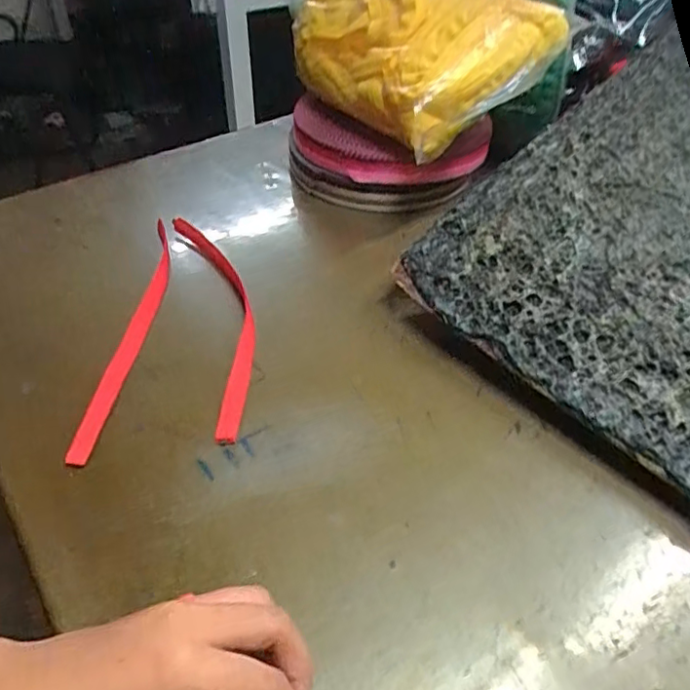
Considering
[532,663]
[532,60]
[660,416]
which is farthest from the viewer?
[532,60]

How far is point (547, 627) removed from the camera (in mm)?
304

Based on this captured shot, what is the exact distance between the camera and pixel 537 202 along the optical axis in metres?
0.468

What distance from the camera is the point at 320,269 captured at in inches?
20.35

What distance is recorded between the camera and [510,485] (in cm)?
36.4

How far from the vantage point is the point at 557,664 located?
0.958 ft

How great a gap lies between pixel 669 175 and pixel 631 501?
0.850 feet

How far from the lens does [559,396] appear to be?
0.380m

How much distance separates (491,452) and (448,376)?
0.064 metres

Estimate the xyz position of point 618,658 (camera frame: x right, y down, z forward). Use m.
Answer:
(0.131, 0.150, 0.295)

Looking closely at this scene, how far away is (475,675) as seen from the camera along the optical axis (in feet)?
0.942

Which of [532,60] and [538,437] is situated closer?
[538,437]

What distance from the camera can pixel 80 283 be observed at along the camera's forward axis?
2.206 ft

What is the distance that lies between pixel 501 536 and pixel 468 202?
26.4 centimetres

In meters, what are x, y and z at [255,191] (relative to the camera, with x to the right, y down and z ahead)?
(-0.094, -0.162, 0.622)

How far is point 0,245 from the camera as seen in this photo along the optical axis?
2.076ft

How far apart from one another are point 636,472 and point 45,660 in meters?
0.323

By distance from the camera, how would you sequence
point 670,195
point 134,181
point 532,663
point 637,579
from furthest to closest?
point 134,181 → point 670,195 → point 637,579 → point 532,663

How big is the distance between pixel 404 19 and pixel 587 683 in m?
0.504

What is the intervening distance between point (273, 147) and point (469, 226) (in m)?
0.330

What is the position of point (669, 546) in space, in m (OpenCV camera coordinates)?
(0.178, 0.110, 0.336)

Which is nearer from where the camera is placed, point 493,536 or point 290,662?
point 290,662

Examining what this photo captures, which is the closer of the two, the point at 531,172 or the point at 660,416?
the point at 660,416
